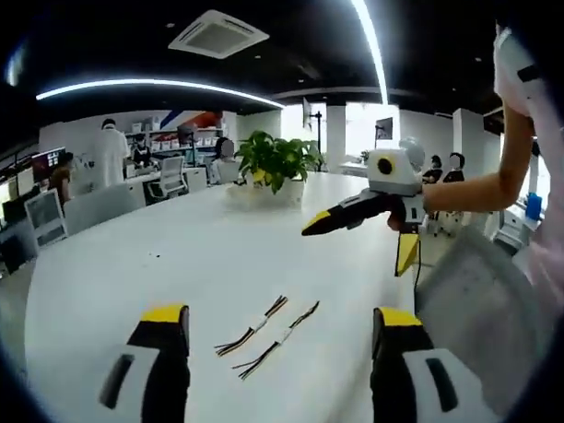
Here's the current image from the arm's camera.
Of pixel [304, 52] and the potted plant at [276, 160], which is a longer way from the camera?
Pixel [304, 52] is the more distant one.
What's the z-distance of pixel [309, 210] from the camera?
2.6 ft from the camera.
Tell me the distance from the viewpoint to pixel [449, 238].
Maybe 6.8 ft.
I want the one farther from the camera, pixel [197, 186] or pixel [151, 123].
Pixel [151, 123] sits farther back.
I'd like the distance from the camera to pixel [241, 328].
About 0.8 ft.
